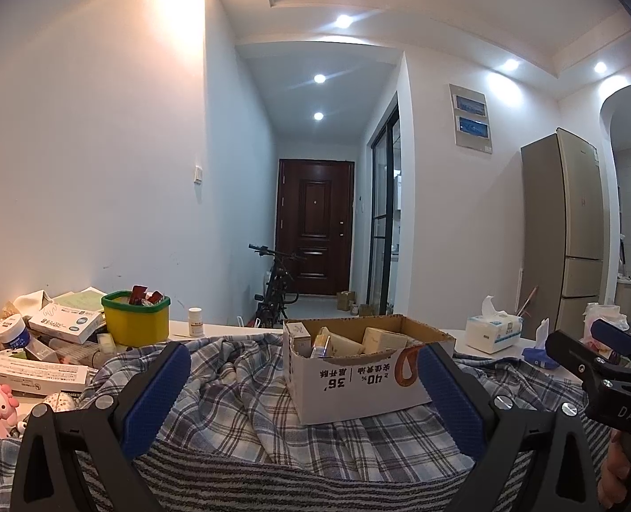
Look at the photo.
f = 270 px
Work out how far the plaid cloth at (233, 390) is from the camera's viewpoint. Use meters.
0.317

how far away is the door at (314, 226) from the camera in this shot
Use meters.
4.341

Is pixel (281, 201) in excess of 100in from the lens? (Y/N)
Y

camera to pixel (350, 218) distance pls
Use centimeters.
432.4

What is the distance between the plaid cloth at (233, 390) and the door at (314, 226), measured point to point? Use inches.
160.5

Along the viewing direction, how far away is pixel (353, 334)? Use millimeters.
414

